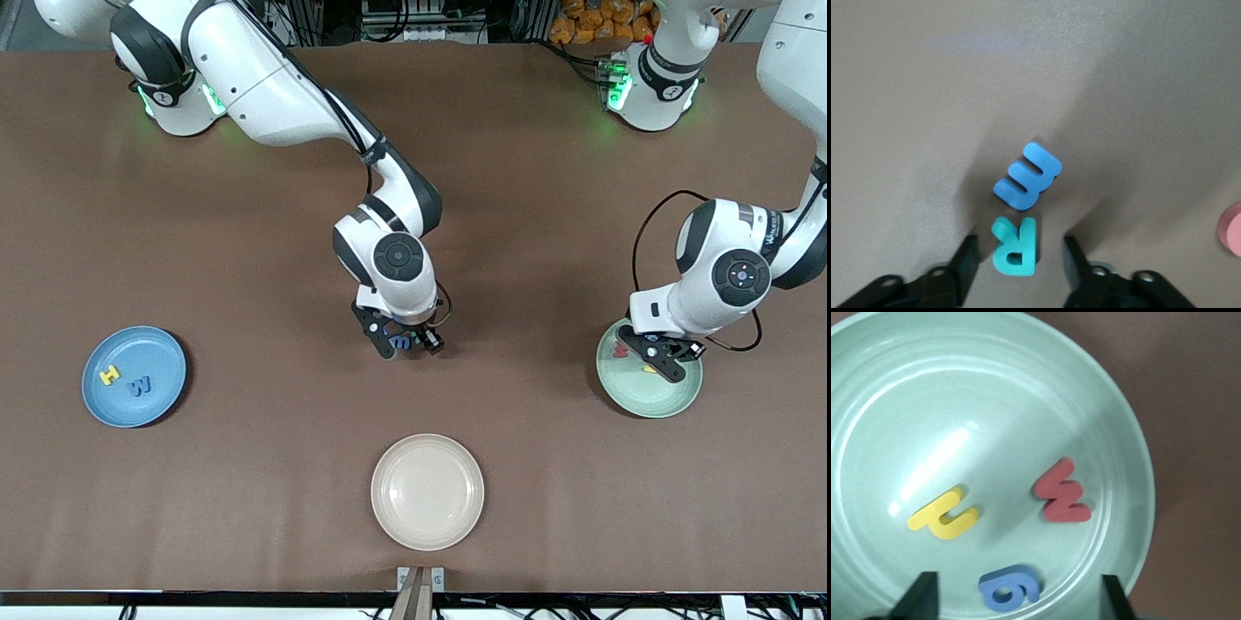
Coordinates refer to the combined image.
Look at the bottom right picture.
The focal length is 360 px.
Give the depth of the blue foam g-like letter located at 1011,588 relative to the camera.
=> The camera is 0.204 meters from the blue foam g-like letter located at 1011,588.
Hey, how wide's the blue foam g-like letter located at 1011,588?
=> Looks like 0.025 meters.
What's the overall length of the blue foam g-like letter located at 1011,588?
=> Maybe 0.035 meters.
